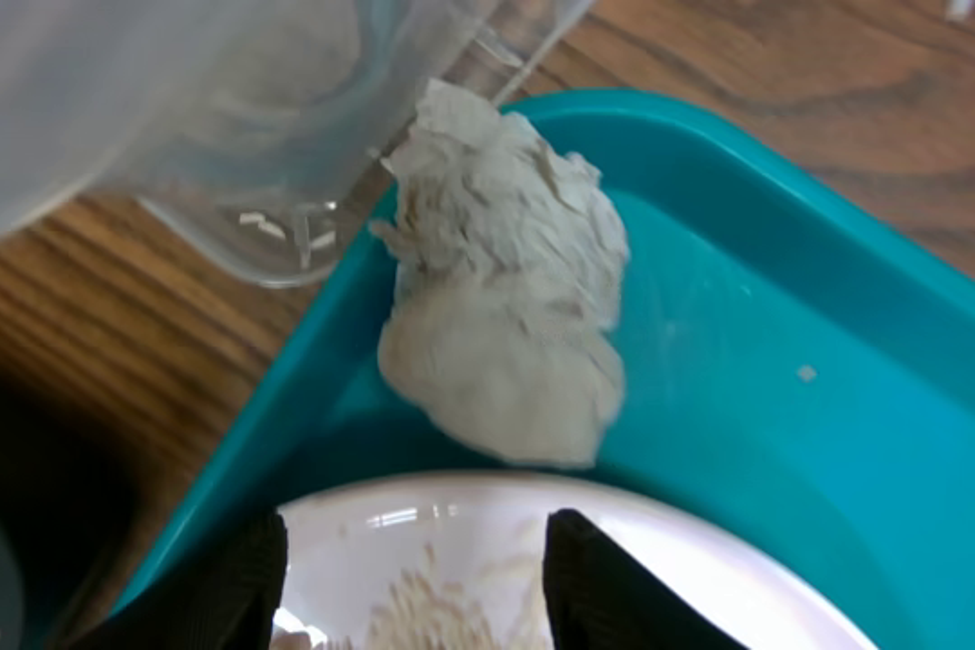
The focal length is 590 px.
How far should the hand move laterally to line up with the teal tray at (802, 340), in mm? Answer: 81 mm to the right
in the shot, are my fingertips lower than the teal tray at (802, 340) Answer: yes
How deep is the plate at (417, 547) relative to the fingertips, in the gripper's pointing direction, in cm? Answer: 2.3 cm
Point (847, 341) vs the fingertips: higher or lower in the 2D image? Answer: higher
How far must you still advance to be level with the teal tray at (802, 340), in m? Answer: 0.037 m
